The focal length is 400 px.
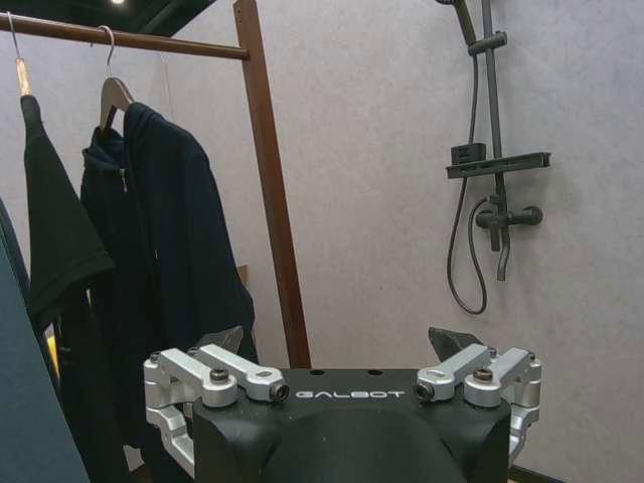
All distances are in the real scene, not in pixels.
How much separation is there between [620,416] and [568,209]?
0.63 meters

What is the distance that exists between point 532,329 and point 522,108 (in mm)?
697

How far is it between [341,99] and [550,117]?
76.6cm

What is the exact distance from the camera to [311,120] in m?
1.70

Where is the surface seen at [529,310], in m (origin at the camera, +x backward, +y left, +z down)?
(-1.264, -0.682, 0.215)

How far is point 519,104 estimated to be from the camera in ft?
3.88

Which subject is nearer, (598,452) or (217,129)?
(598,452)

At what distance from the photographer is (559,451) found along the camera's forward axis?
1.28 m

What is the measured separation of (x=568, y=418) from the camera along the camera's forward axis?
124.5cm

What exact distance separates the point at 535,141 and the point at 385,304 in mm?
801

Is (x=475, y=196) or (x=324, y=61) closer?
(x=475, y=196)

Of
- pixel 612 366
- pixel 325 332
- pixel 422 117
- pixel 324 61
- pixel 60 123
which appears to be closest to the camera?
pixel 612 366

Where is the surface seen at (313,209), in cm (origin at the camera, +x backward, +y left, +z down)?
(-177.5, 2.1, -15.3)

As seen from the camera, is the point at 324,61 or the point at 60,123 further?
the point at 60,123

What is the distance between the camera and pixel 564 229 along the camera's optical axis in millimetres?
1167

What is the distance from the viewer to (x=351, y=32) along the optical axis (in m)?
1.51

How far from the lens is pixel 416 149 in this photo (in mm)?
1420

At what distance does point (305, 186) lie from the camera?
1784 mm

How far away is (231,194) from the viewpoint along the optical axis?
7.672 ft

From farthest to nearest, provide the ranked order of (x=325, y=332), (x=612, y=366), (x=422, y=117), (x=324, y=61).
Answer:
(x=325, y=332) > (x=324, y=61) > (x=422, y=117) > (x=612, y=366)

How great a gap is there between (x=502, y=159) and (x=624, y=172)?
1.009 ft

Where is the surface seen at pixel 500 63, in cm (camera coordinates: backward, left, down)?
(-120.1, -56.0, -55.3)

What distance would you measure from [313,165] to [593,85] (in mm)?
1023
